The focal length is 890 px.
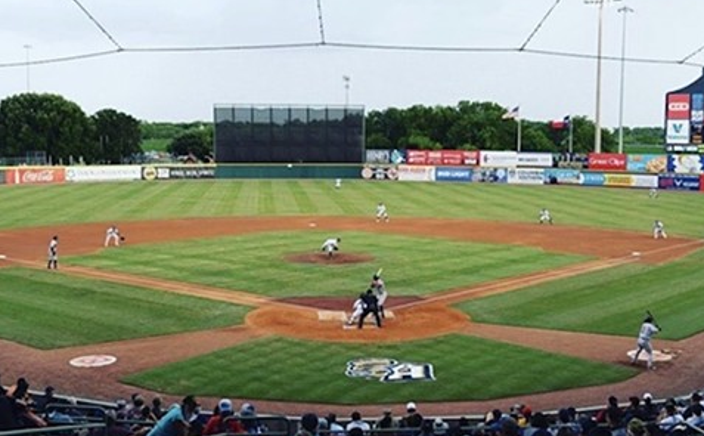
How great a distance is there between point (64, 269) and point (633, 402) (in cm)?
2826

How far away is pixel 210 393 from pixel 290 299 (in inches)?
426

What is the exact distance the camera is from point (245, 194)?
78702 millimetres

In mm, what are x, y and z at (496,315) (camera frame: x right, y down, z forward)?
(4809, 3239, 29528)

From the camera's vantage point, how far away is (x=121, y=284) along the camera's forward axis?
1366 inches

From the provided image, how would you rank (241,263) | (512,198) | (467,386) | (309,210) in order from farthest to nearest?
(512,198) → (309,210) → (241,263) → (467,386)

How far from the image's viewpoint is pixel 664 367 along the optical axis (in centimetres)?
2365

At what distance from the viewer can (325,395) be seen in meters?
21.0

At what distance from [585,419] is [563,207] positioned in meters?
56.7

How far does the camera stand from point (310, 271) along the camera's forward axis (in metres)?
37.9

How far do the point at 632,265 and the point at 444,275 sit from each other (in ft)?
30.3

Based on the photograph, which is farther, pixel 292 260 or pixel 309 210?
pixel 309 210

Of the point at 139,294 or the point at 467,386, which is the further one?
the point at 139,294

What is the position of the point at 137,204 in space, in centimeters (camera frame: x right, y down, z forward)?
(-1658, -102, 6925)

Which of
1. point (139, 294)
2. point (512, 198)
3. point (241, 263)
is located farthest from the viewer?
point (512, 198)

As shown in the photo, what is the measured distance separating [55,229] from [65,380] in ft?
106

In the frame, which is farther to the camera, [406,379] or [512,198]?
[512,198]

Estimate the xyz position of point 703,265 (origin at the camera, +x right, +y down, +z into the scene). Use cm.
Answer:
(1605, 216, 4054)

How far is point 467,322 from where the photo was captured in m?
28.4

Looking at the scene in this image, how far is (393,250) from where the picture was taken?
4440 centimetres

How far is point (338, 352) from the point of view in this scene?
24.8 metres

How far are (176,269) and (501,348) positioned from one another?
17628 mm

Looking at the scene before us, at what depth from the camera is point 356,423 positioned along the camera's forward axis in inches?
565
